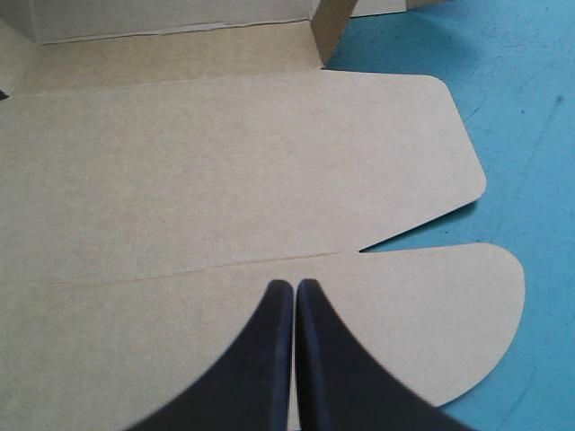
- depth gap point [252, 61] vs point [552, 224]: 12 cm.
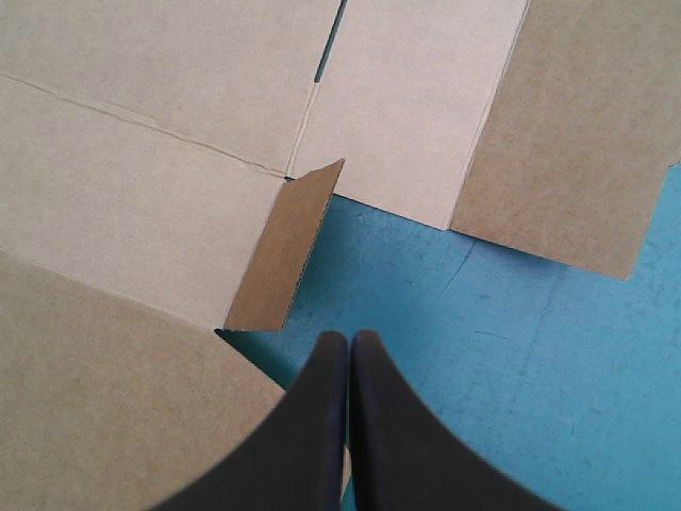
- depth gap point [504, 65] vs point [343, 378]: 22 cm.
